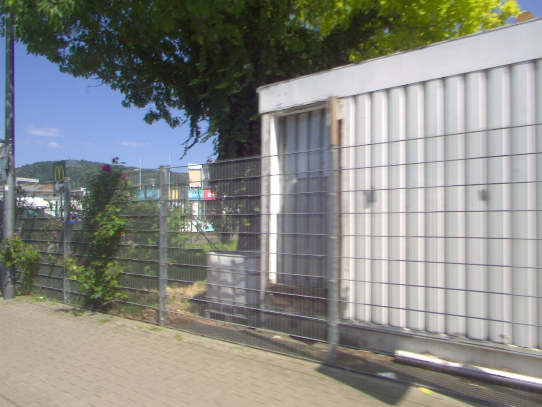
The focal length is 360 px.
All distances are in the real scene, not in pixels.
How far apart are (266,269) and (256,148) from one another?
337 centimetres

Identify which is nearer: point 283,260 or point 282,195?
point 283,260

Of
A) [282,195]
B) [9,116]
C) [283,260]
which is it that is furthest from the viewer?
[9,116]

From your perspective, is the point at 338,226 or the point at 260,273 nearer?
the point at 338,226

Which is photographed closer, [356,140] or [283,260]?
[356,140]

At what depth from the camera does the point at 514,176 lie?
2977 mm

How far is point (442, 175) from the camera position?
329cm

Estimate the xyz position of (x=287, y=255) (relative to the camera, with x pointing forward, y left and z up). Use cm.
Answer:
(376, -18, -52)

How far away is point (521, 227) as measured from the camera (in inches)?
116

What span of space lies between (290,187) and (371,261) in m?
1.37

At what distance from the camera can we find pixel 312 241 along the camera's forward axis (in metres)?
4.14

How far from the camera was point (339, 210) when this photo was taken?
11.8 ft

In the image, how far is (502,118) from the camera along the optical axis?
10.2ft

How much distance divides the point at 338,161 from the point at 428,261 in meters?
1.29

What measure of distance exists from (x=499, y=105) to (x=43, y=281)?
25.8ft

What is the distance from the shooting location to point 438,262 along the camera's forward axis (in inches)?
131

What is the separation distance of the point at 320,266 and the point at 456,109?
6.77 ft

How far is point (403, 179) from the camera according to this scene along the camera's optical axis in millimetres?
3582

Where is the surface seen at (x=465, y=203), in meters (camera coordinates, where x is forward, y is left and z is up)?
(3.26, -1.82, 0.00)

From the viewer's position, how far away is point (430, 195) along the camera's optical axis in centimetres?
340

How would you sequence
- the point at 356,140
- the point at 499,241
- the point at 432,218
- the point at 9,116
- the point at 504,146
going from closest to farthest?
the point at 499,241 → the point at 504,146 → the point at 432,218 → the point at 356,140 → the point at 9,116

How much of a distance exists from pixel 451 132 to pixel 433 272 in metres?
1.30

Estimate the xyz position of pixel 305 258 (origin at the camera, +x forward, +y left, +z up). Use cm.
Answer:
(435, -43, -64)
